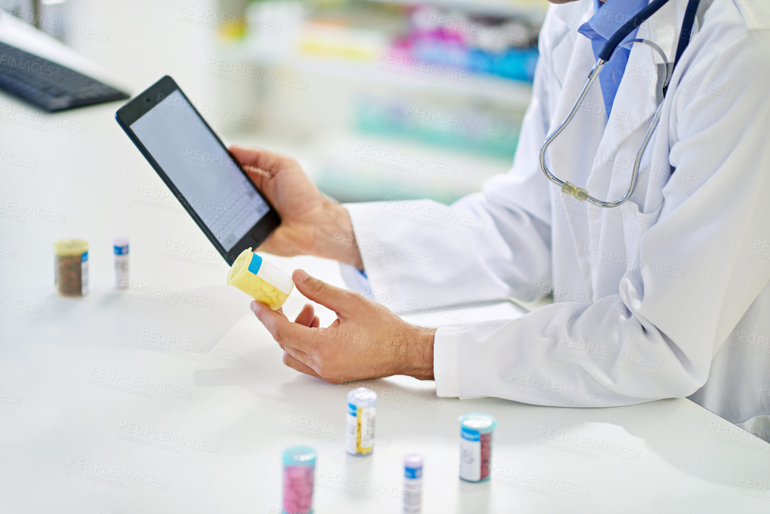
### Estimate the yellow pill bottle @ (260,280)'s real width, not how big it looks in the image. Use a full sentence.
Side to side, the width of the yellow pill bottle @ (260,280) is about 3.8 cm.

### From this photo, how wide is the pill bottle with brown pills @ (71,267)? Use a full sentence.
The pill bottle with brown pills @ (71,267) measures 3.6 cm across.

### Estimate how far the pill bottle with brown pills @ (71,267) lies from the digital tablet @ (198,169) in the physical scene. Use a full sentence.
Measured point to point, the digital tablet @ (198,169) and the pill bottle with brown pills @ (71,267) are 17.6 cm apart.

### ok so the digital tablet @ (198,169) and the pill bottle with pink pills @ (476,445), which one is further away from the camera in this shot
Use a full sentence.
Between the pill bottle with pink pills @ (476,445) and the digital tablet @ (198,169), the one that lies farther from the camera is the digital tablet.

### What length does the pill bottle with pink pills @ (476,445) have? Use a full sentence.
In real life, the pill bottle with pink pills @ (476,445) is about 5.9 cm long.

